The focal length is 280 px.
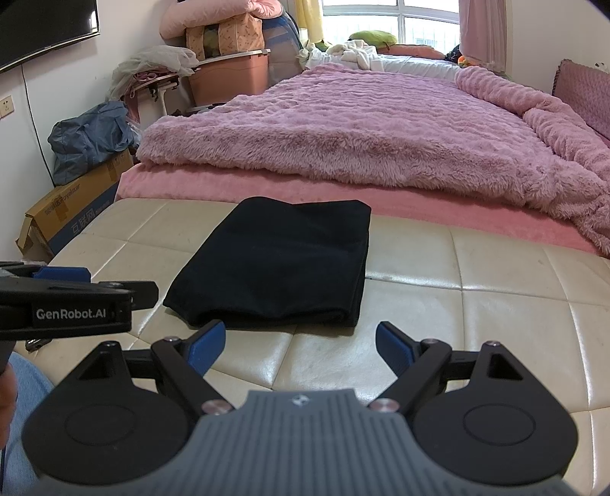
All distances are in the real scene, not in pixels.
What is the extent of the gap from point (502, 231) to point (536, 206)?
0.126m

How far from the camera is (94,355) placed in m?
0.067

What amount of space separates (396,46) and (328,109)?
6.061 ft

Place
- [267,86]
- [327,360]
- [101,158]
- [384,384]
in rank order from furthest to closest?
1. [267,86]
2. [101,158]
3. [327,360]
4. [384,384]

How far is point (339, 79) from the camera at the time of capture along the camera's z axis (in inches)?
55.80

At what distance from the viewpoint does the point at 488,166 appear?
0.443m

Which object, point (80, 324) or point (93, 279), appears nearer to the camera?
point (80, 324)

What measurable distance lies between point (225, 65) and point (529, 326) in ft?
6.772

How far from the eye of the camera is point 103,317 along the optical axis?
0.121 meters

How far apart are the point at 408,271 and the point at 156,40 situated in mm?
2160

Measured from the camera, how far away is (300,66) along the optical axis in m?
1.876

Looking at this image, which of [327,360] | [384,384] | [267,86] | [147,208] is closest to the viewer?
[384,384]

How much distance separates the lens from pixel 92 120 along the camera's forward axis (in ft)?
3.208

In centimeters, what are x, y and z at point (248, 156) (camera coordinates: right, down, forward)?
(-11.2, -20.8, 56.2)

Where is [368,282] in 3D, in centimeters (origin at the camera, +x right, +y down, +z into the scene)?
(8.6, 3.4, 36.5)

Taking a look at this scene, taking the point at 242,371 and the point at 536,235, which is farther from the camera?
the point at 536,235

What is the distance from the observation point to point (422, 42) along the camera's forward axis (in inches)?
76.79

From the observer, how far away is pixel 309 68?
1790 mm

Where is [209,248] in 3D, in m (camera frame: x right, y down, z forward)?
(-0.132, -0.012, 0.395)

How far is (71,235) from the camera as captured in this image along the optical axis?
1.009 meters

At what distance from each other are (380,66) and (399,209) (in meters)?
1.841

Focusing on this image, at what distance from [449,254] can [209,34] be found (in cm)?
201.8
